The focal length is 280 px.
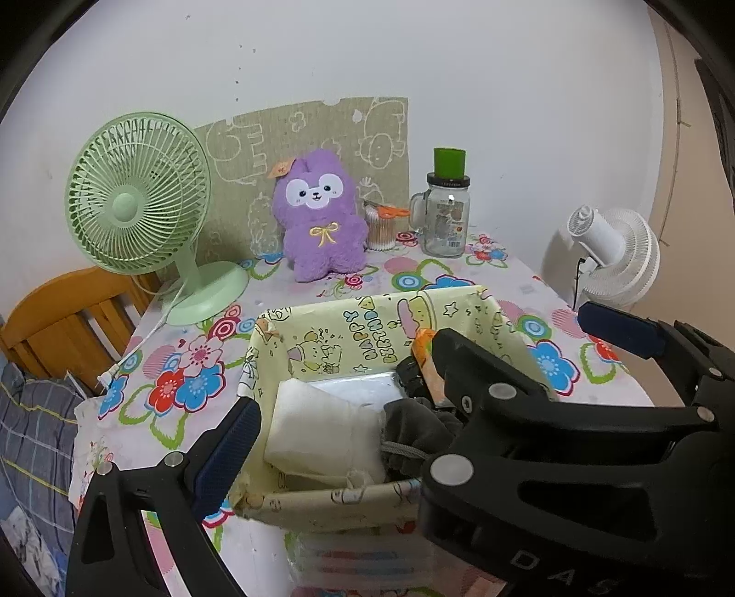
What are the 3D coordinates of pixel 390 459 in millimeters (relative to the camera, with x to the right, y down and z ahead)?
(14, 97, 181)

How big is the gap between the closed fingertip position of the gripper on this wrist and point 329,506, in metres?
0.057

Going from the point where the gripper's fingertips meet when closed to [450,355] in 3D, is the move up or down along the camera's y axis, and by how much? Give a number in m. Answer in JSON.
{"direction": "up", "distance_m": 0.023}

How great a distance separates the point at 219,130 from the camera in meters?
0.352

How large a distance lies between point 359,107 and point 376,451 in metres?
0.509

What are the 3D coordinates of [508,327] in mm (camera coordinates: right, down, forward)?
(101, 5, 189)

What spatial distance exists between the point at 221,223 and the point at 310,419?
44.8 cm

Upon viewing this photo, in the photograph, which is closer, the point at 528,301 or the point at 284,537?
the point at 284,537

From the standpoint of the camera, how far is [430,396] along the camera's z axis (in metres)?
0.215

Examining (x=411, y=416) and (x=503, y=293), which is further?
(x=503, y=293)

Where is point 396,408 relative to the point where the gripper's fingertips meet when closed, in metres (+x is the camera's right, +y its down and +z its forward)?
(0.018, 0.027, 0.064)

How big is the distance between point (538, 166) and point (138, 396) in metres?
0.883

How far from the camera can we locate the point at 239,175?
41.7cm

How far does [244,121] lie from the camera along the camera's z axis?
1.170 feet

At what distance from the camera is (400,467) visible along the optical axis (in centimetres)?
17.7

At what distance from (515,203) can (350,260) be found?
0.448m

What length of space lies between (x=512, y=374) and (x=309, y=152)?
49.6 centimetres

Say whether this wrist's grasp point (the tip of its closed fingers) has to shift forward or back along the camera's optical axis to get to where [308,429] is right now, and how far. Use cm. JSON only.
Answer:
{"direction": "forward", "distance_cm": 4.2}

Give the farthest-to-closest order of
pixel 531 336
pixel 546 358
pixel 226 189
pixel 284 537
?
pixel 226 189
pixel 531 336
pixel 546 358
pixel 284 537

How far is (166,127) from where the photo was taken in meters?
0.192

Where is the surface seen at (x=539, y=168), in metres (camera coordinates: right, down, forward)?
(0.407, -0.370, 0.521)

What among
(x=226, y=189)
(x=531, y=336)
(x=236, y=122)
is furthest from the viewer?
(x=226, y=189)

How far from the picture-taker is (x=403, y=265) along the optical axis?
45.0cm

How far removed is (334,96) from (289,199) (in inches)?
8.23

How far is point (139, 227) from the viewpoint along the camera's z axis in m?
0.231

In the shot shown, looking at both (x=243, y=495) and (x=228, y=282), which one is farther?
(x=228, y=282)

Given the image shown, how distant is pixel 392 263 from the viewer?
1.502ft
